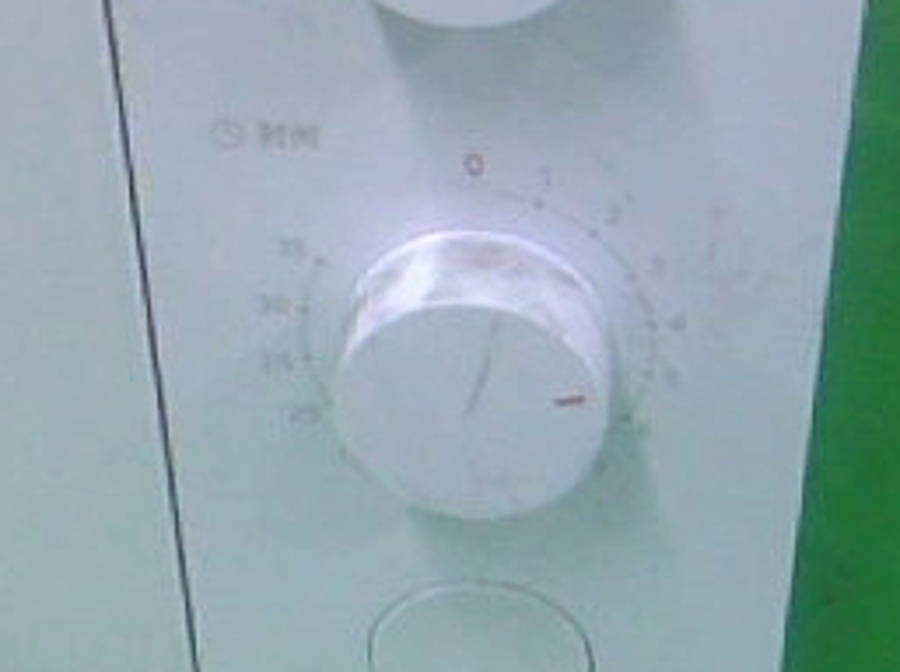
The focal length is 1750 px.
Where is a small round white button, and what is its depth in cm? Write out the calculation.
Position in the image: (485, 663)
Edge pixels: (368, 657), (591, 671)
Size in the image = sqrt((591 - 368)^2 + (671 - 657)^2) = 223 px
Actual size ≈ 3.5 cm
Distance from the camera = focal length * actual size / size in the image = 1750 * 3.5 / 223 = 27.5 cm
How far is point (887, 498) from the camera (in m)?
0.378
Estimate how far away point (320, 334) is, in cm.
23.8
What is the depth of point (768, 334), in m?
0.234
